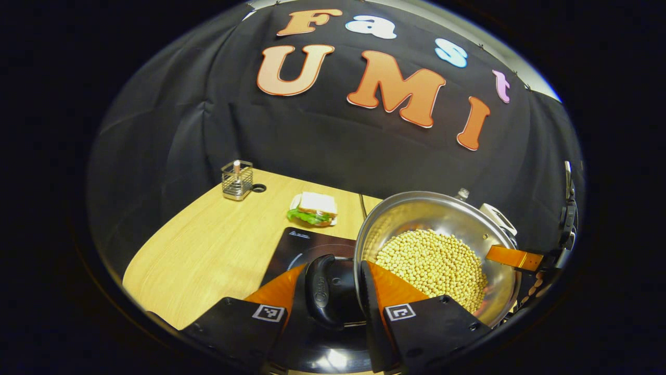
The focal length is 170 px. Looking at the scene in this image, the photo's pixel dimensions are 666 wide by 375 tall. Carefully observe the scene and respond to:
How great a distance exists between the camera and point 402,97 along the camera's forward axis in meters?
0.450

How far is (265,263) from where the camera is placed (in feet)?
0.870

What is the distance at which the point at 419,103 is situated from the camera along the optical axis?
453 millimetres

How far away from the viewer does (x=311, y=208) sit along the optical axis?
0.420 meters

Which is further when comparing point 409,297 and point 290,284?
point 290,284

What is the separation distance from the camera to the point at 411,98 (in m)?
0.447

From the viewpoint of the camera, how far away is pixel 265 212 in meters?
0.407

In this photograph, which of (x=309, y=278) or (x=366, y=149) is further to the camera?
(x=366, y=149)

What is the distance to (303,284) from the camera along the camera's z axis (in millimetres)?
101

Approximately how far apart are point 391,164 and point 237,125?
64.4cm

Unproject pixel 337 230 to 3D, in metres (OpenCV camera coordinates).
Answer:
(0.013, 0.121, 0.422)

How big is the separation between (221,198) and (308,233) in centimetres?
28.4

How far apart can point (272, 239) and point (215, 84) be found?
2.405 feet

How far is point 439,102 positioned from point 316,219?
623 millimetres

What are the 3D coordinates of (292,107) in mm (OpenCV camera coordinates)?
(-138, -324, 504)

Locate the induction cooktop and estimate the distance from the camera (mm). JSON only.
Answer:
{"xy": [307, 245], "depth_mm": 303}

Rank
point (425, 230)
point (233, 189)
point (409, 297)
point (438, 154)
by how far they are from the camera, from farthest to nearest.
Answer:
point (438, 154)
point (233, 189)
point (425, 230)
point (409, 297)

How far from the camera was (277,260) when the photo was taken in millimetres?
251
